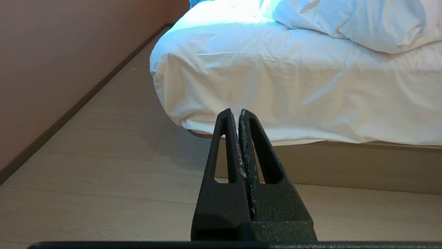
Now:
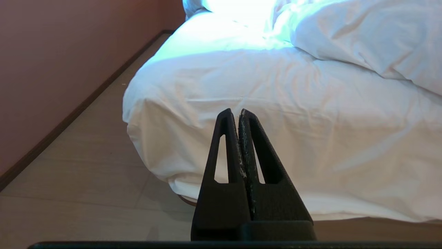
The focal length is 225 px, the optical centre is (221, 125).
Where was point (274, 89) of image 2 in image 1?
[257, 45]
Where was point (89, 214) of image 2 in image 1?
[113, 165]
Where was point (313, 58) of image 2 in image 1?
[287, 28]
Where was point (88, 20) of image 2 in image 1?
[103, 10]
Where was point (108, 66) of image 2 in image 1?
[119, 53]
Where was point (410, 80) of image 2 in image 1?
[349, 38]
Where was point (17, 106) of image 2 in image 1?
[49, 80]
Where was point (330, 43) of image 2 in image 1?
[299, 16]
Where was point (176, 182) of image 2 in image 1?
[188, 121]
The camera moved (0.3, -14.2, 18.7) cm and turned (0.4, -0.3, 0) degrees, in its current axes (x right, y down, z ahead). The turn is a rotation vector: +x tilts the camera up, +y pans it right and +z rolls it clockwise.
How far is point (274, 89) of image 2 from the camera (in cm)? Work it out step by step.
Same point in image 1: (257, 45)
Lens distortion: small
Without the rotation = (257, 45) rotated by (-0.4, 0.3, 0) degrees = (258, 47)
Disparity in y = 47 − 89 = -42 px
Pixels from centre = 47 − 125 = -78 px
Depth = (focal length × move down − pixels from centre × move ahead) / disparity = (225 × (-14.2) − (-78) × 18.7) / (-42) = (-3195 − (-1458.6)) / (-42) = -1736.4 / (-42) = 41.3 cm
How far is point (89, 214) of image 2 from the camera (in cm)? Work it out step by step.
Same point in image 1: (113, 165)
Lens distortion: small
Without the rotation = (113, 165) rotated by (-0.4, 0.3, 0) degrees = (114, 167)
Disparity in y = 167 − 214 = -47 px
Pixels from centre = 167 − 125 = 42 px
Depth = (focal length × move down − pixels from centre × move ahead) / disparity = (225 × (-14.2) − 42 × 18.7) / (-47) = (-3195 − 785.4) / (-47) = -3980.4 / (-47) = 84.7 cm
